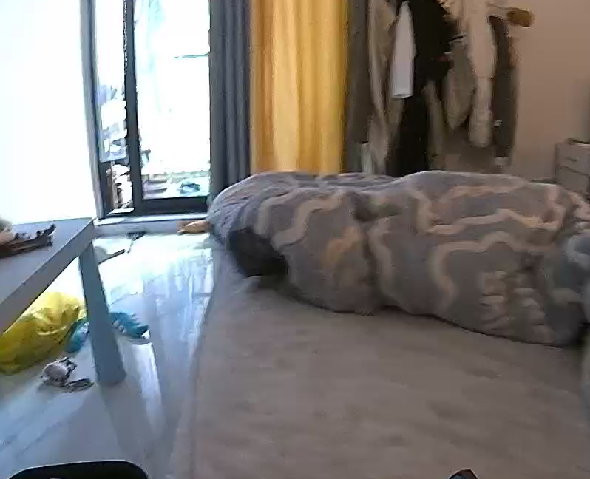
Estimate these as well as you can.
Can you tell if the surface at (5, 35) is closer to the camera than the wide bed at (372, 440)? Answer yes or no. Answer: No
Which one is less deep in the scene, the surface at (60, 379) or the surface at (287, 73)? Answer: The surface at (60, 379)
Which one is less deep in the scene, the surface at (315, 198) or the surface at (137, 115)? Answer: The surface at (315, 198)
